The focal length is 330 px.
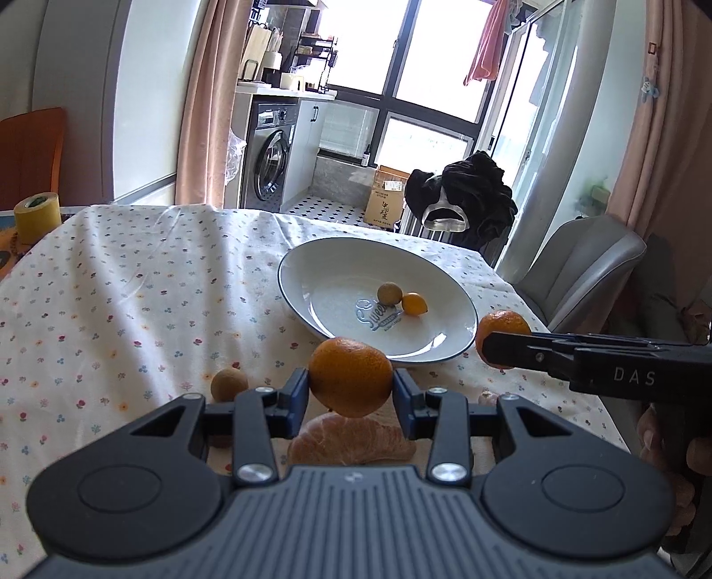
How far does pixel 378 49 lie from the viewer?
2226 millimetres

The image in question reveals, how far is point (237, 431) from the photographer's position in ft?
0.243

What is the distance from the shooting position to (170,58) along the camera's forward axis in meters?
0.721

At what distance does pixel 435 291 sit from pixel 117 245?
15.89 inches

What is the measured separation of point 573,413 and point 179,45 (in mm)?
1307

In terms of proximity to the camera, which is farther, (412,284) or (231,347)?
(412,284)

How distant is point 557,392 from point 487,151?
8.417ft

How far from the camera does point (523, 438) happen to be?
0.066m

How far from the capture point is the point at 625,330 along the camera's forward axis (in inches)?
39.75

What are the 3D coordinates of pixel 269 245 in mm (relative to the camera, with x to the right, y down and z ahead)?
(-109, -68, 426)

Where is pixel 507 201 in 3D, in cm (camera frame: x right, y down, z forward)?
(60.1, -36.4, 113.6)

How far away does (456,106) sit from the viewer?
233.4 centimetres

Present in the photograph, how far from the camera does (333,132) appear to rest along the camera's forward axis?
266.2cm

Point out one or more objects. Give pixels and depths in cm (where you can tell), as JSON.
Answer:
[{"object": "orange mandarin", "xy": [350, 377], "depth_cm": 13.4}, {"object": "brown longan", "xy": [229, 385]}, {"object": "white plate", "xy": [312, 263], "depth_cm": 35.9}, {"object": "grey chair", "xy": [583, 267], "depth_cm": 95.5}, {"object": "small kumquat", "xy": [414, 304], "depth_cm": 35.3}, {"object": "tape roll", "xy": [38, 216]}]

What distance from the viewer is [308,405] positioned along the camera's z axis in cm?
24.1

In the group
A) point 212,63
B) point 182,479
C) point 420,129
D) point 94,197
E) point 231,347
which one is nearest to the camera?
point 182,479

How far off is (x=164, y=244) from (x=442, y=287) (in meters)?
0.349
